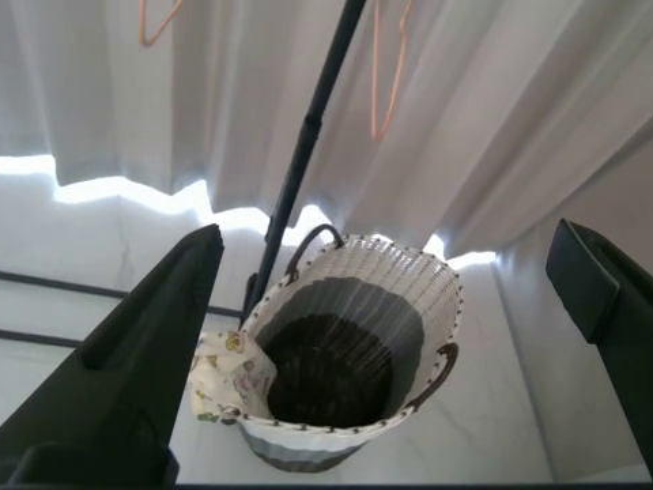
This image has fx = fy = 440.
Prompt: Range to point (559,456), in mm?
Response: approximately 1197mm

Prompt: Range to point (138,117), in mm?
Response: approximately 1140mm

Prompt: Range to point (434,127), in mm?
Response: approximately 1132mm

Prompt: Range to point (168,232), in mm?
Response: approximately 1283mm

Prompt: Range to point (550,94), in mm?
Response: approximately 1050mm

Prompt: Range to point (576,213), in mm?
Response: approximately 1309mm

